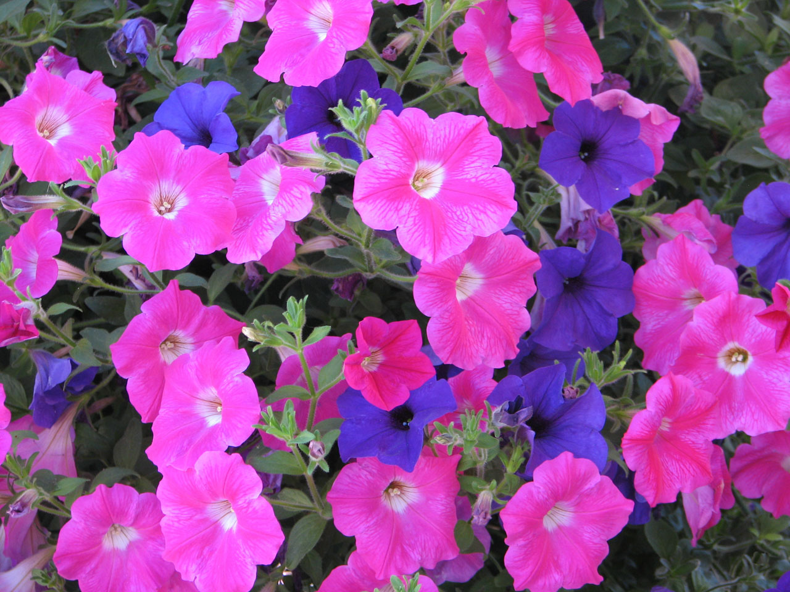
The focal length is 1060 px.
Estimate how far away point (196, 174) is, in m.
0.492
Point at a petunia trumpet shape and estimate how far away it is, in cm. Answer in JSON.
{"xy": [434, 182], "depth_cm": 48.6}
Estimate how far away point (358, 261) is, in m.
0.513
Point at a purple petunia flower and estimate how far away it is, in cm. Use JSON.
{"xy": [391, 424], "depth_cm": 48.9}
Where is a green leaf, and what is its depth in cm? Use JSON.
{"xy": [303, 538], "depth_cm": 49.4}
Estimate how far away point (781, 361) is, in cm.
53.8
